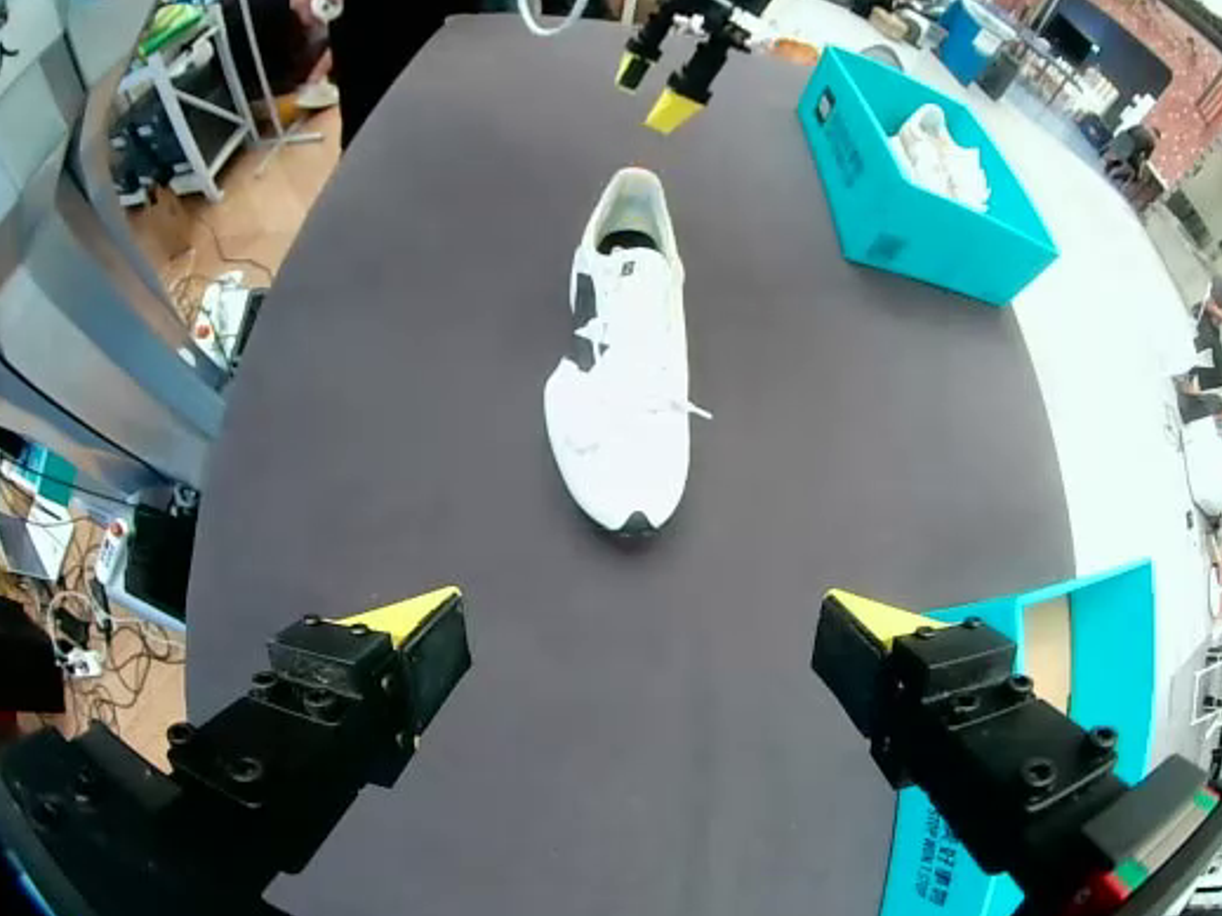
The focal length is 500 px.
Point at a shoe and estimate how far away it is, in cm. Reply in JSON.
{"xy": [618, 406], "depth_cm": 34.5}
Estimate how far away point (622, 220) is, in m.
0.403
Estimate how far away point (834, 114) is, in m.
0.561
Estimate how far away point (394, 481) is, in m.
0.358
